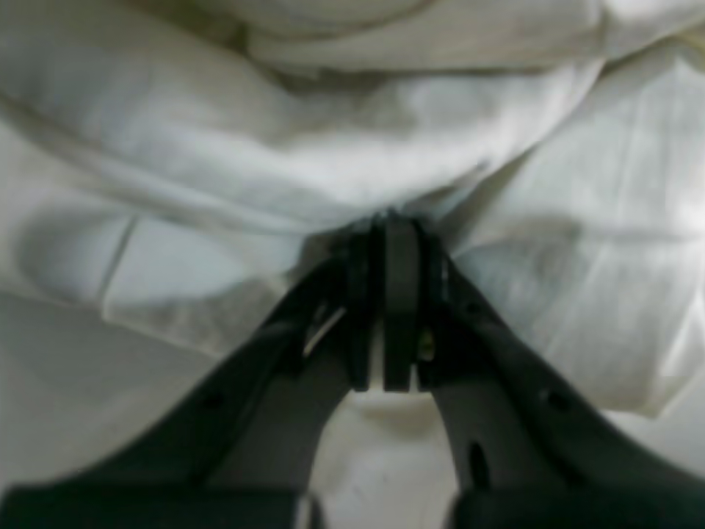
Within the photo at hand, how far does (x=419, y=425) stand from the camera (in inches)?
4.93

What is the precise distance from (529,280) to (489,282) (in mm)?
12

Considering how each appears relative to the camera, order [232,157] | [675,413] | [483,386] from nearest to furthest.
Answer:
[483,386], [232,157], [675,413]

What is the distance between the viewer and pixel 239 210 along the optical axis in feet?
0.337

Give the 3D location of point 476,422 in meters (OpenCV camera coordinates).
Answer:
(0.024, 0.031, 0.075)

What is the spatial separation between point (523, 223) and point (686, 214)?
53mm

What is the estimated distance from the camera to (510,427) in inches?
2.42

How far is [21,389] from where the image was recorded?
0.112 metres

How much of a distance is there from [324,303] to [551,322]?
72 mm

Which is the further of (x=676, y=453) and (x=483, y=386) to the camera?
(x=676, y=453)

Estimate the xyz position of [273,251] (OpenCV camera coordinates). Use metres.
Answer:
(-0.021, -0.003, 0.111)

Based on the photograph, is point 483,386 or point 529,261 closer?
point 483,386

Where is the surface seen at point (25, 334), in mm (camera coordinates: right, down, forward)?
(-85, 18, 111)

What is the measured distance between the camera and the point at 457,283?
0.092 m

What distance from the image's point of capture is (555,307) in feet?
0.375

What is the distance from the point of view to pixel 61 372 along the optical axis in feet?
0.370

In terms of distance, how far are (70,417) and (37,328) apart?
2.5cm

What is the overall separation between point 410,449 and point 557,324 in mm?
60

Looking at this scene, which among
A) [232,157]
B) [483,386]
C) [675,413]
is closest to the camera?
[483,386]

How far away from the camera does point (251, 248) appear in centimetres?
11.0

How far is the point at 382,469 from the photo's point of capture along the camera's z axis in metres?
0.124

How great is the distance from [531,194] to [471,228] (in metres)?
0.020
